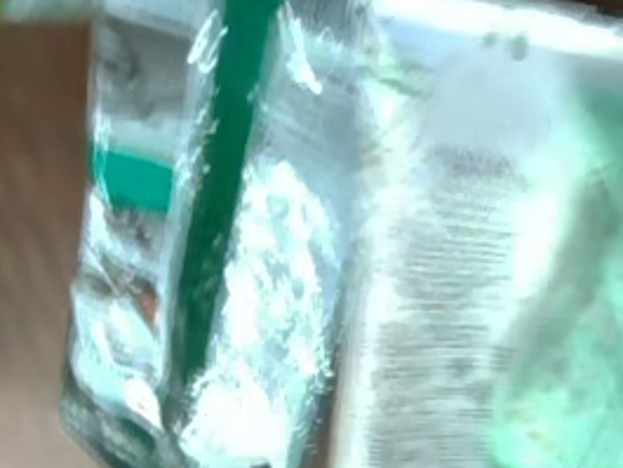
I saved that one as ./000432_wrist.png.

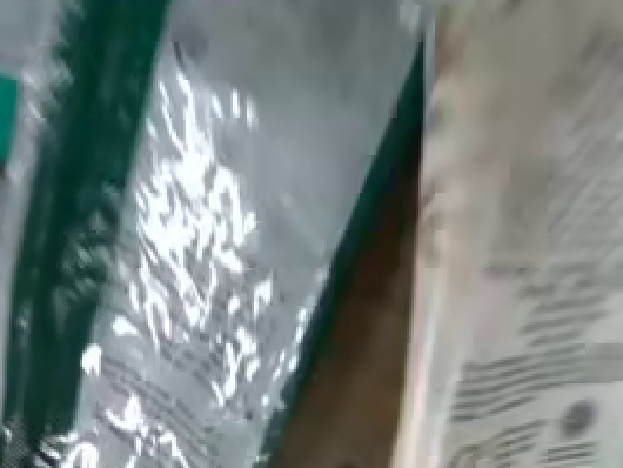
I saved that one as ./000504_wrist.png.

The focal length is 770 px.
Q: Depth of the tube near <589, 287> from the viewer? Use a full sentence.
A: The estimated depth of the tube near <589, 287> from the camera is 4.6 inches.
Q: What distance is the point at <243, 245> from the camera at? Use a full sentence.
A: The z-distance from the camera to the point at <243, 245> is 6.6 inches.
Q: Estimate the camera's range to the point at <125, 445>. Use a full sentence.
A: The point at <125, 445> sits 7.9 inches from the camera.
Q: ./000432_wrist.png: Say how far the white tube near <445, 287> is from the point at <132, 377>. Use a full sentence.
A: The estimated distance from the point at <132, 377> to the white tube near <445, 287> is 7.4 inches.
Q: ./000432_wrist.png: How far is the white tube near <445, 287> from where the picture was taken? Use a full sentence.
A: The distance between the lens and the white tube near <445, 287> is 8.0 inches.
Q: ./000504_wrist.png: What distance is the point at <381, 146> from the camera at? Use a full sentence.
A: In camera coordinates, the point at <381, 146> has a depth of 5.9 inches.
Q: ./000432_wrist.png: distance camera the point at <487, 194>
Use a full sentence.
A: Measured from the camera, the point at <487, 194> is 7.7 inches away.
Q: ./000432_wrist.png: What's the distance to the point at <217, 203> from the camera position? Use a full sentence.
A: The point at <217, 203> is at a depth of 11.1 inches.
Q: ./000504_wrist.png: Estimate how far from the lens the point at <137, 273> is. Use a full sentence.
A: The point at <137, 273> is at a depth of 7.1 inches.
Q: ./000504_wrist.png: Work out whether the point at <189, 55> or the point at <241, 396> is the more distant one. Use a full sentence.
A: Of the two, the point at <189, 55> and the point at <241, 396>, the farther is the point at <241, 396>.
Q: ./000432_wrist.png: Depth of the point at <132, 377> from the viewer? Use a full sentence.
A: Measured from the camera, the point at <132, 377> is 13.5 inches away.
